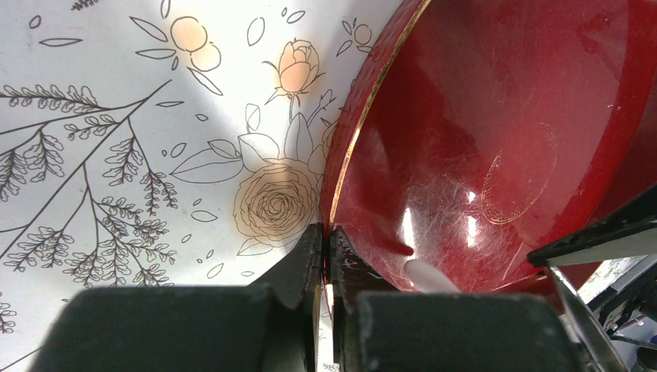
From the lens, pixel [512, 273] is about 0.227 m away.
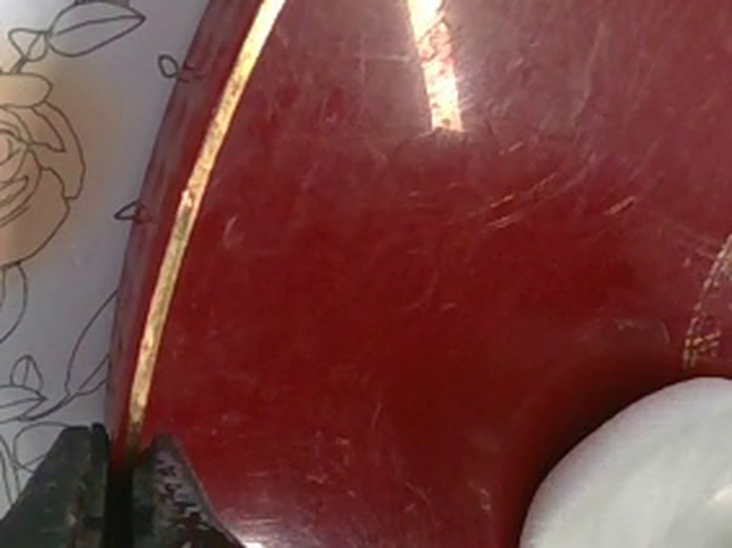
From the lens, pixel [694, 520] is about 0.210 m away.
